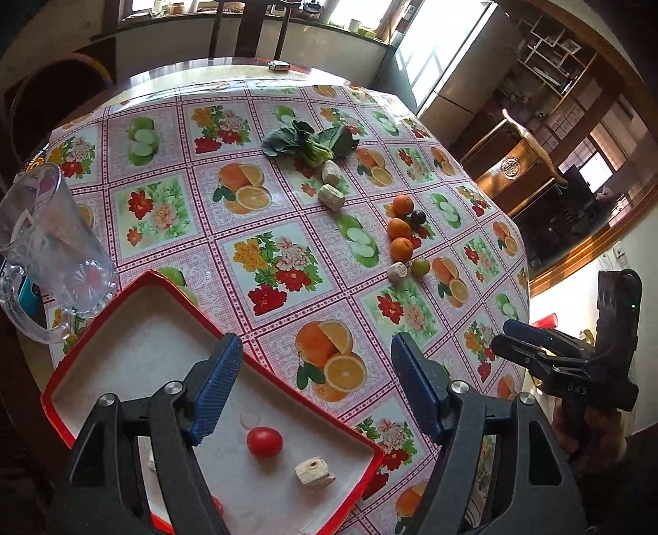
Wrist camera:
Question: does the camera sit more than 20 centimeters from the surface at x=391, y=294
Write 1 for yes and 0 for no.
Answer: 1

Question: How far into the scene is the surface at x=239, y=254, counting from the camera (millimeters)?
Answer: 283 millimeters.

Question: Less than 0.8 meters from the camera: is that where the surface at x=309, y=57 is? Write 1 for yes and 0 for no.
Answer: 0

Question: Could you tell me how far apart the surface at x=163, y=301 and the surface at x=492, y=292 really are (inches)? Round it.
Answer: 21 inches.

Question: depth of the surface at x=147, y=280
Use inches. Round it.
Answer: 8 inches.

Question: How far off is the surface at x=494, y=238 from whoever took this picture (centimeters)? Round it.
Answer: 46 centimeters.

